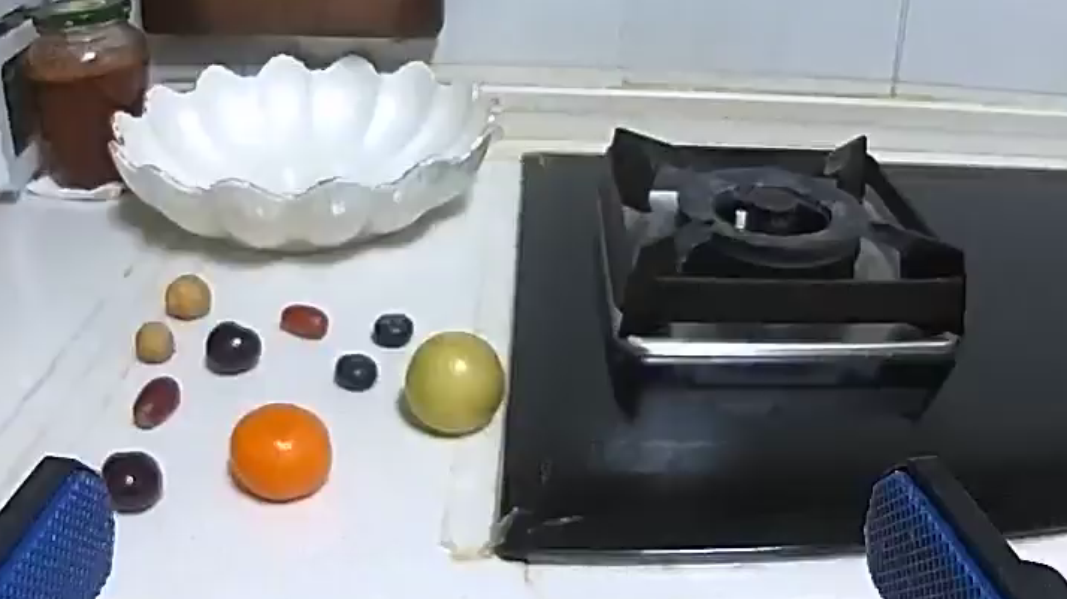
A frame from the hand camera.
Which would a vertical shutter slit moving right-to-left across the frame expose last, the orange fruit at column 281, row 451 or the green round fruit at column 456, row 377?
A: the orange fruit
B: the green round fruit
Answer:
A
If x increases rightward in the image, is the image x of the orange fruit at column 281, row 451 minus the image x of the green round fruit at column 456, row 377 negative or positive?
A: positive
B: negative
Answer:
B
